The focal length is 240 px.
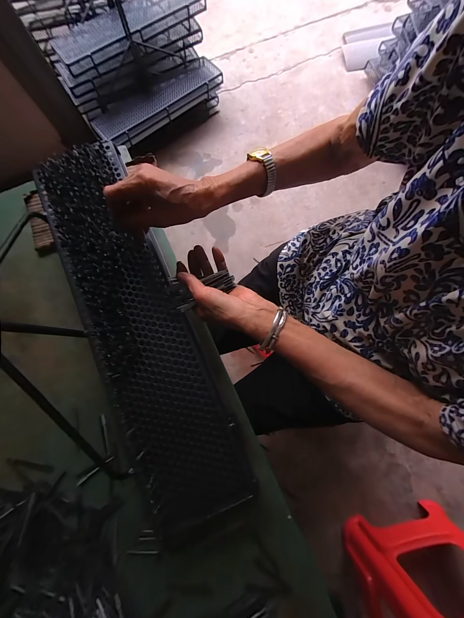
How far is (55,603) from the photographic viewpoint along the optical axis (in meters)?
0.336

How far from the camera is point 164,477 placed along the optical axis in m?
0.317

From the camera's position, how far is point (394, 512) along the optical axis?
855 millimetres

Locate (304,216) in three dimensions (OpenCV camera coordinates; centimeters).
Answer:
(33.9, -43.5, 111.0)

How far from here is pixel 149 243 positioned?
1.231 feet

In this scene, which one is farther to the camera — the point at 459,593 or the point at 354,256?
the point at 459,593

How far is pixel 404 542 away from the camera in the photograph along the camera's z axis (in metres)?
0.728

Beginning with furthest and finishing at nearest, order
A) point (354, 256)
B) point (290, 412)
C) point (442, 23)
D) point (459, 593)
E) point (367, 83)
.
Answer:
point (367, 83) → point (459, 593) → point (290, 412) → point (354, 256) → point (442, 23)

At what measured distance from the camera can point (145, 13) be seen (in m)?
1.031

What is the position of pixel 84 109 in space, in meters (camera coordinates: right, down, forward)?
(-0.676, -0.917, 1.088)

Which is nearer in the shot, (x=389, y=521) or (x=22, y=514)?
(x=22, y=514)

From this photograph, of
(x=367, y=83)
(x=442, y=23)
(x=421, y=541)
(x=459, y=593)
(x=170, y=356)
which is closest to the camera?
(x=442, y=23)

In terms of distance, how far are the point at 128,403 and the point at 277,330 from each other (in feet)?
0.756

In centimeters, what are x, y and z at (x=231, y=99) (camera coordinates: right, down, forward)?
(-0.3, -112.1, 126.8)

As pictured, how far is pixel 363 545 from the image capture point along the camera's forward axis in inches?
30.85

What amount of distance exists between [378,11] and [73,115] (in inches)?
70.47

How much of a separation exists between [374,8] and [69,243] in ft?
7.208

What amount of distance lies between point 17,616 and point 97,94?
1.589 meters

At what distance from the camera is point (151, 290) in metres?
0.362

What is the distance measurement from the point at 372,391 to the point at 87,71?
4.766 feet

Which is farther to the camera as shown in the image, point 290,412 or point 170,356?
point 290,412

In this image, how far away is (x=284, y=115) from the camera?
1.253 m

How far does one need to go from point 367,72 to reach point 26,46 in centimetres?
152.9
